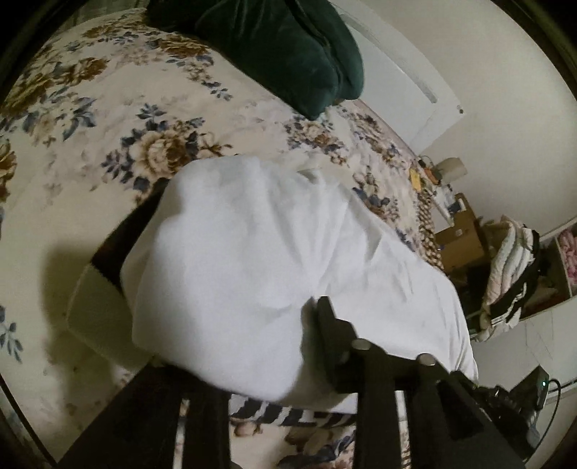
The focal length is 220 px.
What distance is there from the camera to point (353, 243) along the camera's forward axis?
6.97 inches

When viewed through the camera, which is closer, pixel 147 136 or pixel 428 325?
pixel 428 325

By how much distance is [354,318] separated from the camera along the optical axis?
141 mm

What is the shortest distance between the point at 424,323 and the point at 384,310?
0.069 metres

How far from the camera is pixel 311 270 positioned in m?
0.140

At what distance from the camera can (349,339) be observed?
0.087 metres

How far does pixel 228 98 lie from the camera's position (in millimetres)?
395

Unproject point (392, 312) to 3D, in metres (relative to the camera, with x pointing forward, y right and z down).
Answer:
(0.161, 0.087, 0.059)

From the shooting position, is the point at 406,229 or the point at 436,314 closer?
the point at 436,314

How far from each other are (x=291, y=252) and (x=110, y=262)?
0.151 m

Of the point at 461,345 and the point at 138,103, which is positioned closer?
the point at 461,345

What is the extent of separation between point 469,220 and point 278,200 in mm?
1651

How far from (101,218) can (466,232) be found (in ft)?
5.774

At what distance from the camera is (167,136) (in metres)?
0.284

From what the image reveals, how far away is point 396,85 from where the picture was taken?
2.753 feet

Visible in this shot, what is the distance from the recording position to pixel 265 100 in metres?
0.463

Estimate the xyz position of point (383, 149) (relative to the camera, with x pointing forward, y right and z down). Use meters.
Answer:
(0.773, 0.391, -0.376)

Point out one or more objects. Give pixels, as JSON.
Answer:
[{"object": "dark green cushion", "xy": [288, 46]}, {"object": "white garment", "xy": [252, 259]}, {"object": "floral bedspread", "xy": [109, 119]}]
